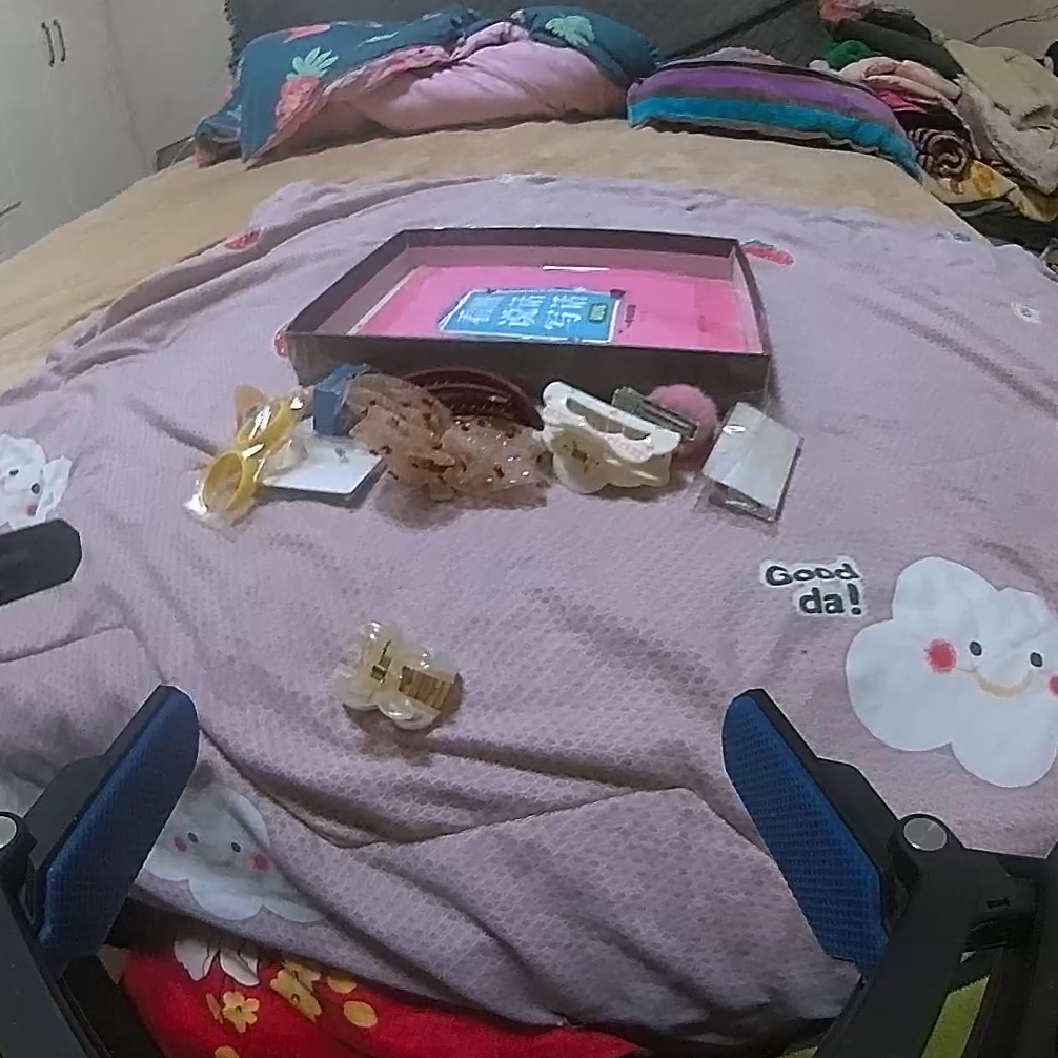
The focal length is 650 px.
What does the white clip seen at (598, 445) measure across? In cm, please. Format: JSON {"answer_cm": 4.6}
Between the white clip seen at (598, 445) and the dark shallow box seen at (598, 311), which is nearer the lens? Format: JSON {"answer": "white clip"}
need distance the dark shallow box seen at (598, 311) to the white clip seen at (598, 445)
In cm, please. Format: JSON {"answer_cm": 19.4}
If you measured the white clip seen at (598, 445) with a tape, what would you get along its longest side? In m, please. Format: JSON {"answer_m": 0.067}
